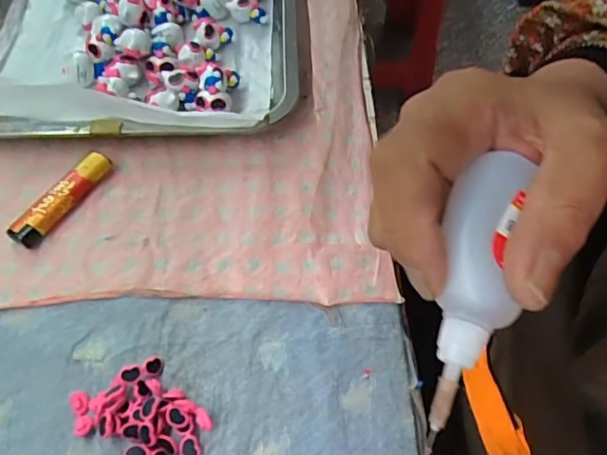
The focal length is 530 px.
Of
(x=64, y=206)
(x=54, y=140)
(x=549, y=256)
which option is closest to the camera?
(x=549, y=256)

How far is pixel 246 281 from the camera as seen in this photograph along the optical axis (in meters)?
0.332

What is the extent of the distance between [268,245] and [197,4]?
23.3 centimetres

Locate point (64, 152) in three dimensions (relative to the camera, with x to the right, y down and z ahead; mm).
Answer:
(-174, -55, 383)

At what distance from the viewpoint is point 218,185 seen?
1.217ft

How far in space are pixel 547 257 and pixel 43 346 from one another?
275 millimetres

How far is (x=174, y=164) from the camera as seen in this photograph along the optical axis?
382 mm

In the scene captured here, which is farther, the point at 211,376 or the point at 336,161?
the point at 336,161

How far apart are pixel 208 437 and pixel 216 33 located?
304mm

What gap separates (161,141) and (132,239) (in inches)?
3.11

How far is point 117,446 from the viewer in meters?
0.279

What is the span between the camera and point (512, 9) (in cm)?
144.4

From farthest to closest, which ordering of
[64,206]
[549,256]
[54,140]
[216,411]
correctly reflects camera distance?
[54,140] > [64,206] > [216,411] > [549,256]

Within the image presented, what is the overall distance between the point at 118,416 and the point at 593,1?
330mm

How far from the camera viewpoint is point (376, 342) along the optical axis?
31.1 cm

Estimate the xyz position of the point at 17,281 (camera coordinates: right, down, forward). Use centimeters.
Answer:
(-17.9, 3.4, 33.0)

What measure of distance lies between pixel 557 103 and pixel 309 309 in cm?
17.9

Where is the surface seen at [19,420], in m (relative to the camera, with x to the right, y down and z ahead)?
(-0.154, 0.105, 0.287)

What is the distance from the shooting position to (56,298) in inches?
12.73

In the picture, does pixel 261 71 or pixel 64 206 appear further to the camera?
pixel 261 71

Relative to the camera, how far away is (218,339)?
31.2 centimetres

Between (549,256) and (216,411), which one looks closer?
(549,256)

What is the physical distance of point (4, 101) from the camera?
376mm
